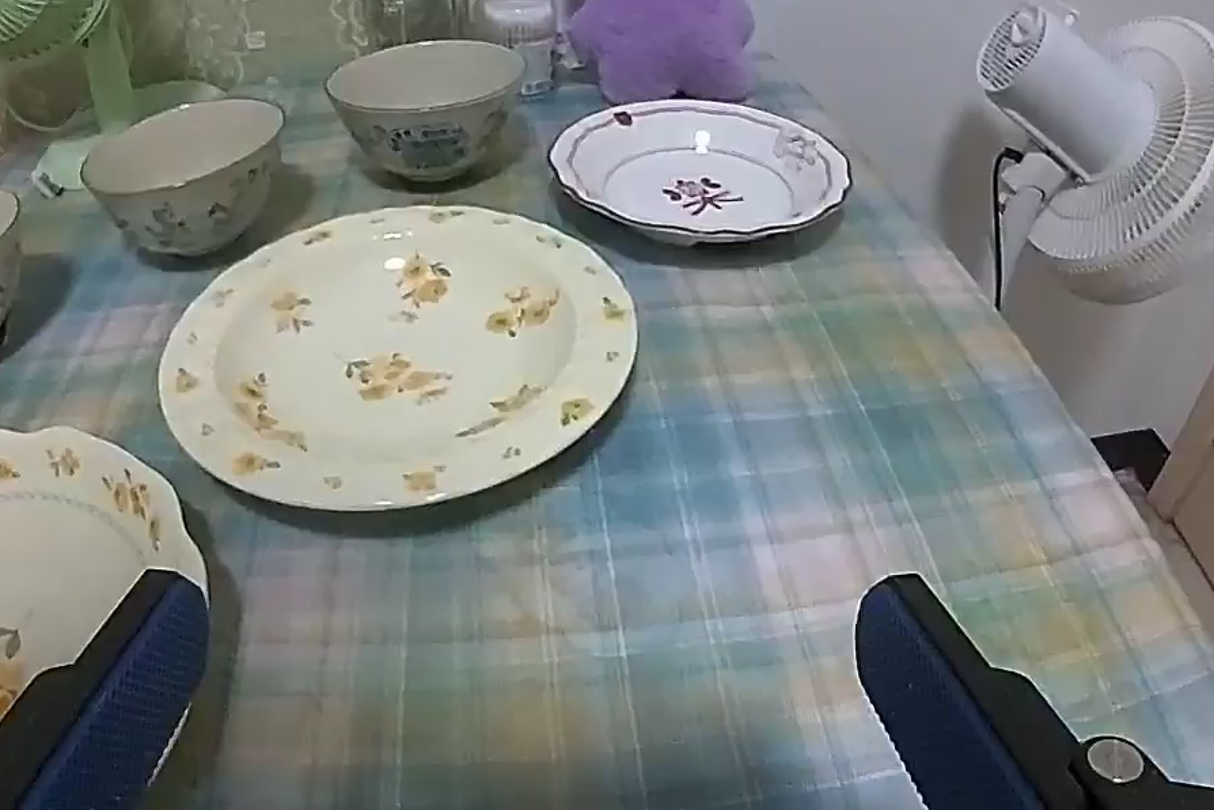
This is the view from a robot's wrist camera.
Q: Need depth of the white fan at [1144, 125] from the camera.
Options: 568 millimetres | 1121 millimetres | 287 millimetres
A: 568 millimetres
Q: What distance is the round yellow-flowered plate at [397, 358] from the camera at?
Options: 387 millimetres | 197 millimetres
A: 387 millimetres
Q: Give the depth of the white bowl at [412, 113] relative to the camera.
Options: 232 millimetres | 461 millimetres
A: 461 millimetres
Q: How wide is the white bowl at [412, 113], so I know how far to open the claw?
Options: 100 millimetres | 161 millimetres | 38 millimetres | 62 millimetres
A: 100 millimetres
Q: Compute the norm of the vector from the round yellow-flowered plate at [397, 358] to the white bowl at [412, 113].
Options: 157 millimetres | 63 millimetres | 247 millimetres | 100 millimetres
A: 157 millimetres
